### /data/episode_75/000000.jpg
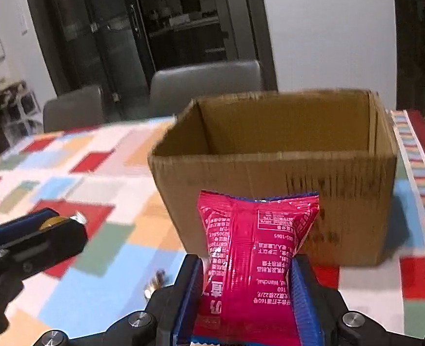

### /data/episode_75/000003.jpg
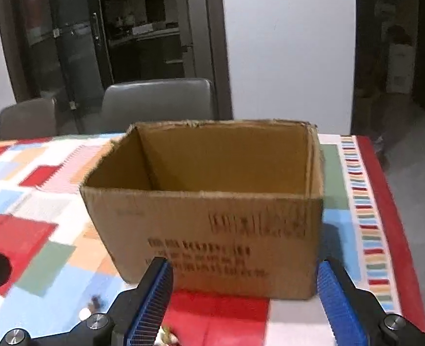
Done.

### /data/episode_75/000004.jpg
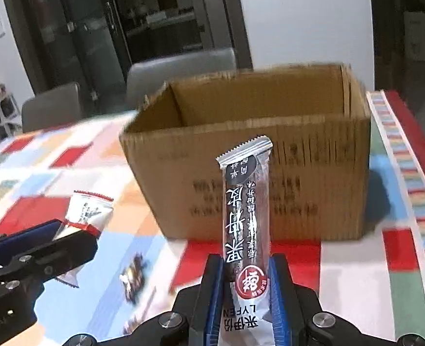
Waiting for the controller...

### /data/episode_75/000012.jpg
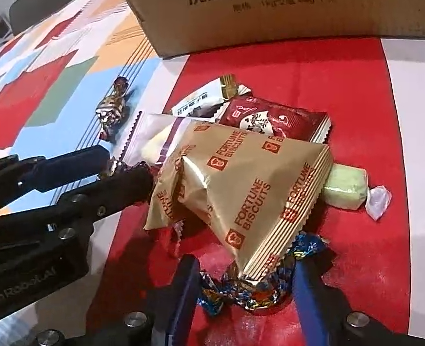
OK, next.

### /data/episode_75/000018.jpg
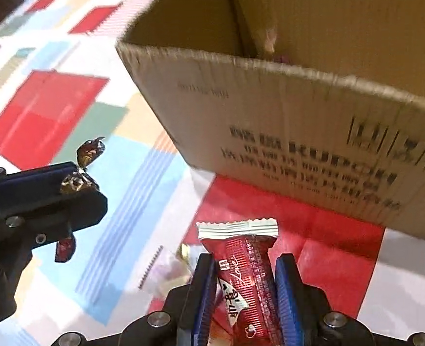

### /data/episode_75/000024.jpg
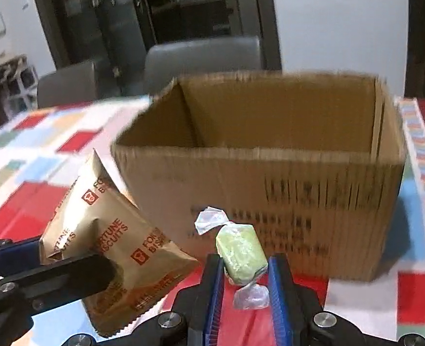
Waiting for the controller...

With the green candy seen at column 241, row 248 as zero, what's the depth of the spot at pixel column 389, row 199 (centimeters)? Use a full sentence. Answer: How much farther the spot at pixel column 389, row 199 is than the green candy seen at column 241, row 248 from the camera: 5.6 cm.
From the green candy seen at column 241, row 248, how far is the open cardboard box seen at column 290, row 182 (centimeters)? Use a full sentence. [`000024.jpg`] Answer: A straight line from the green candy seen at column 241, row 248 to the open cardboard box seen at column 290, row 182 would be 9.0 cm long.
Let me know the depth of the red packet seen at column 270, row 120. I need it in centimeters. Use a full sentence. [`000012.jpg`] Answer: From the lens, the red packet seen at column 270, row 120 is about 15.0 cm away.
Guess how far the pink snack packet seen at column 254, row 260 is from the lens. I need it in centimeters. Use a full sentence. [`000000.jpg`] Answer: In camera coordinates, the pink snack packet seen at column 254, row 260 has a depth of 10.8 cm.
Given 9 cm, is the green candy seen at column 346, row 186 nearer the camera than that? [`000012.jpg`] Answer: Nope.
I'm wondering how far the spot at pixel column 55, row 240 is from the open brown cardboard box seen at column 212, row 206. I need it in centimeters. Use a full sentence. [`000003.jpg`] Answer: Taking depth into account, the open brown cardboard box seen at column 212, row 206 and the spot at pixel column 55, row 240 are 34.4 cm apart.
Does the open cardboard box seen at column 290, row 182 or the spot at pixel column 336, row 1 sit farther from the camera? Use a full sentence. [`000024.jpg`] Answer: Given the open cardboard box seen at column 290, row 182 and the spot at pixel column 336, row 1, the farther one from the lens is the spot at pixel column 336, row 1.
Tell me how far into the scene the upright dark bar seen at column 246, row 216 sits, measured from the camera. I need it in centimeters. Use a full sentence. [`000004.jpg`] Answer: The image puts the upright dark bar seen at column 246, row 216 at a depth of 12.3 cm.
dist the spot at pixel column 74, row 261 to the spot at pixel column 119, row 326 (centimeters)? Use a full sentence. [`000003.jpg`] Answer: The direct distance between the spot at pixel column 74, row 261 and the spot at pixel column 119, row 326 works out to 38.5 cm.
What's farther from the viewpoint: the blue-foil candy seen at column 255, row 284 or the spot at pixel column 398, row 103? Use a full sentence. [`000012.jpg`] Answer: Comparing how far the blue-foil candy seen at column 255, row 284 and the spot at pixel column 398, row 103 are from the camera, the farther is the spot at pixel column 398, row 103.
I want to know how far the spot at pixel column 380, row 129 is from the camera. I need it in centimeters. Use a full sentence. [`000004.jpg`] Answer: Measured from the camera, the spot at pixel column 380, row 129 is 46.0 cm away.
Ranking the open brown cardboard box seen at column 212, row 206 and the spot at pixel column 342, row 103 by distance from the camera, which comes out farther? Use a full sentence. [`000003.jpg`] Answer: When the open brown cardboard box seen at column 212, row 206 and the spot at pixel column 342, row 103 are compared by camera distance, the farther is the spot at pixel column 342, row 103.
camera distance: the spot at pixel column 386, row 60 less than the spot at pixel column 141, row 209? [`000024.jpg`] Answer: Nope.
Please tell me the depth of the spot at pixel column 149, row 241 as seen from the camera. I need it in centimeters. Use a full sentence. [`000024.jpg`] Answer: The estimated depth of the spot at pixel column 149, row 241 from the camera is 13.2 cm.
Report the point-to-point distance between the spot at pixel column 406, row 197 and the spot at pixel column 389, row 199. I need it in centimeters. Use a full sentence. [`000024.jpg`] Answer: The real-world distance between the spot at pixel column 406, row 197 and the spot at pixel column 389, row 199 is approximately 18.8 cm.
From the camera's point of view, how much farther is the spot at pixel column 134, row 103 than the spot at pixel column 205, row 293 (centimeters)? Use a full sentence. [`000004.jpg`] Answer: The spot at pixel column 134, row 103 is more remote from the camera than the spot at pixel column 205, row 293 by 77.4 cm.
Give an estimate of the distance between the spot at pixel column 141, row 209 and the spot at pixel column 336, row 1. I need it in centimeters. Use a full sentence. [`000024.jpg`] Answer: The straight-line distance between the spot at pixel column 141, row 209 and the spot at pixel column 336, row 1 is 122.2 cm.
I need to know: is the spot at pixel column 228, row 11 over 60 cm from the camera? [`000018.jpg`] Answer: Nope.
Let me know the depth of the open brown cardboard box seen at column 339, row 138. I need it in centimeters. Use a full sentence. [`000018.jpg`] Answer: Relative to the camera, the open brown cardboard box seen at column 339, row 138 sits at a depth of 13.9 cm.
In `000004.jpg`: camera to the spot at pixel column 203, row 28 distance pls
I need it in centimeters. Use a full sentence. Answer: The range from the camera to the spot at pixel column 203, row 28 is 159.9 cm.
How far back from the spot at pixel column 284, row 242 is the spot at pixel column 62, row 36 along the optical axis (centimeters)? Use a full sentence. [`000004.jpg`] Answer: Along the optical axis, the spot at pixel column 62, row 36 is offset behind the spot at pixel column 284, row 242 by 136.7 cm.
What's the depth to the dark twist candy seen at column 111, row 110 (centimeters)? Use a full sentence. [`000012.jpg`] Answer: In camera coordinates, the dark twist candy seen at column 111, row 110 has a depth of 22.0 cm.
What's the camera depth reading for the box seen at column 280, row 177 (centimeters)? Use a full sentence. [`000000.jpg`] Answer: The box seen at column 280, row 177 is at a depth of 24.9 cm.
